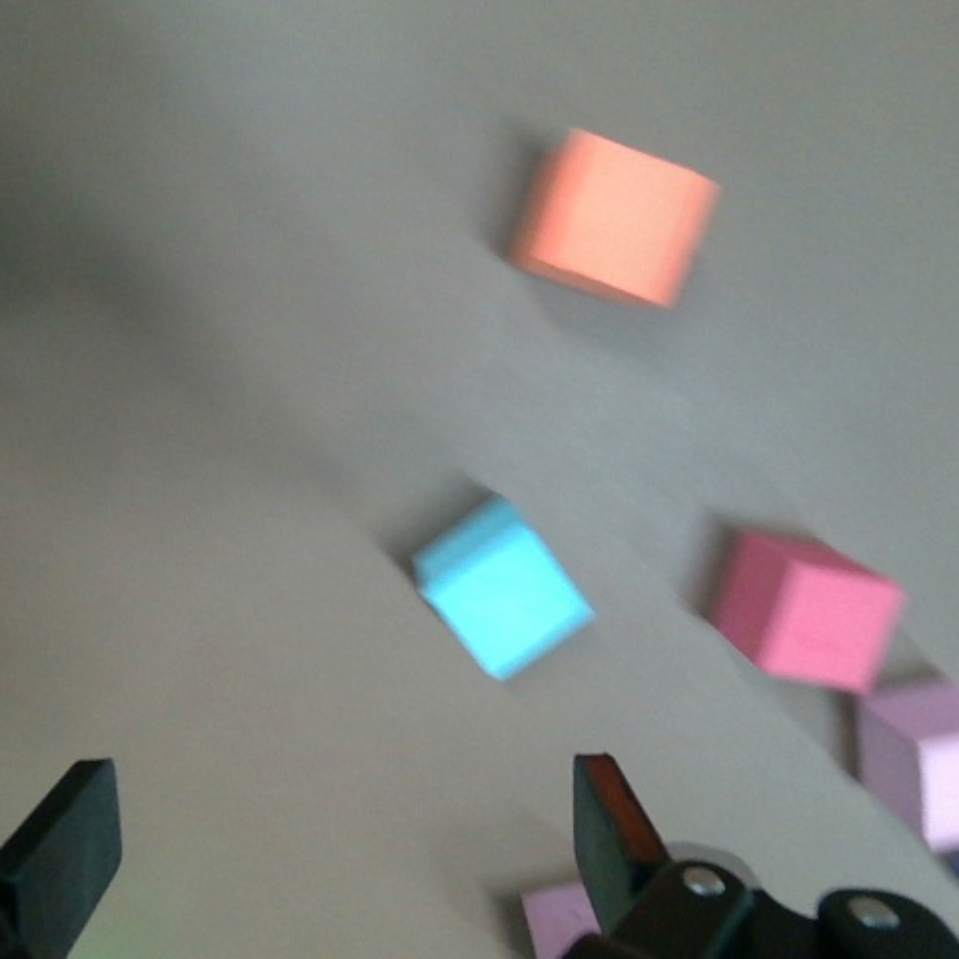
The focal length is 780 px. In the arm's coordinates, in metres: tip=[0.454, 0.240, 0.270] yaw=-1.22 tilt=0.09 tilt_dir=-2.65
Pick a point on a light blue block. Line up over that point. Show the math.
Light blue block: pixel (502, 588)
Where the gripper would land: (367, 491)
Gap right in the image: about 0.067 m
Gap up in the image: about -0.038 m
Image right, in the arm's axes = (cos(yaw), sin(yaw)) = (cos(-1.22), sin(-1.22)) = (0.344, -0.939)
Image up, in the arm's axes = (-sin(yaw), cos(yaw)) = (0.939, 0.344)
Move = gap right * image right + gap up * image up = 0.067 * (0.344, -0.939) + (-0.038) * (0.939, 0.344) = (-0.013, -0.076) m
New position = tip + move = (0.454, 0.240) + (-0.013, -0.076) = (0.441, 0.164) m
Distance to move = sqrt((-0.013)^2 + (-0.076)^2) = 0.077 m
Lined up before moving (within 0.02 m)? 0.077 >= 0.02, so no
